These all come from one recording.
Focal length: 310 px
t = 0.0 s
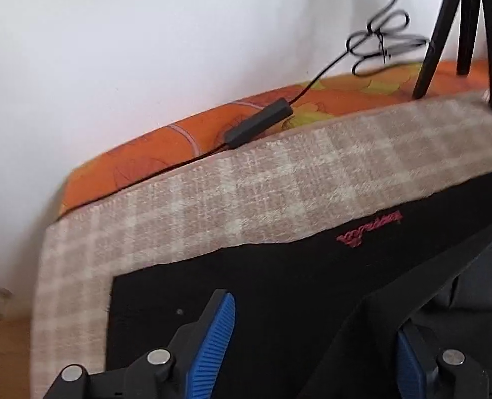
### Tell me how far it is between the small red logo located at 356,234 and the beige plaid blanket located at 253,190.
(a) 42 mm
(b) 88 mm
b

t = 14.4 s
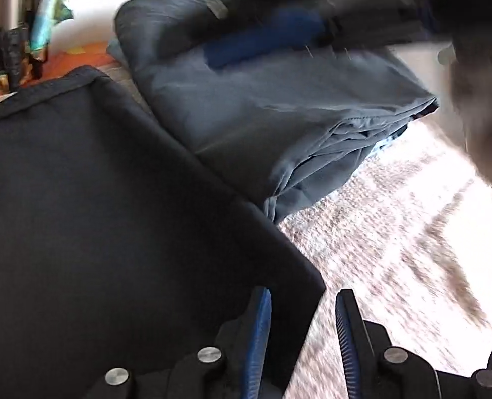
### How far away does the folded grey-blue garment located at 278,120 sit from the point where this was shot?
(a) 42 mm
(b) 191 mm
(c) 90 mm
b

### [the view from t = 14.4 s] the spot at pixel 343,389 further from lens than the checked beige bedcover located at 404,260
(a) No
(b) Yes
a

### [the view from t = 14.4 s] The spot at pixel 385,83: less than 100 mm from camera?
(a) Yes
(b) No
b

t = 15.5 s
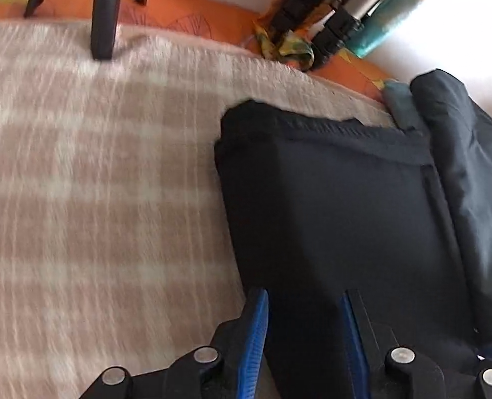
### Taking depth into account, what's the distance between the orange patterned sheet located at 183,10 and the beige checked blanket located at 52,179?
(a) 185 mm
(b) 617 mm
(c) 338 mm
a

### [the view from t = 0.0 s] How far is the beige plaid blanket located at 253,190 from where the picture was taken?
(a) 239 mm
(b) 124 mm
a

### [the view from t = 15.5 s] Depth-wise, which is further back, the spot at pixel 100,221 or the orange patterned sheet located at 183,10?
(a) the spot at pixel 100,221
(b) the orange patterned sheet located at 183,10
b

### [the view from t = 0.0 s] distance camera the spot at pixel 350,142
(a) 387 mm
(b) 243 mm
b

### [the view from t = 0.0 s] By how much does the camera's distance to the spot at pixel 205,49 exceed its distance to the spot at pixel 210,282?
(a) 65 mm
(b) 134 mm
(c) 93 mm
c

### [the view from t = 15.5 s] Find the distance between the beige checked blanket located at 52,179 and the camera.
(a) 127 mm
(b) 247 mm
a

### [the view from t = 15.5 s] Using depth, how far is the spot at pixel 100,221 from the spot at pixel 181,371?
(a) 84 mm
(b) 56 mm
a

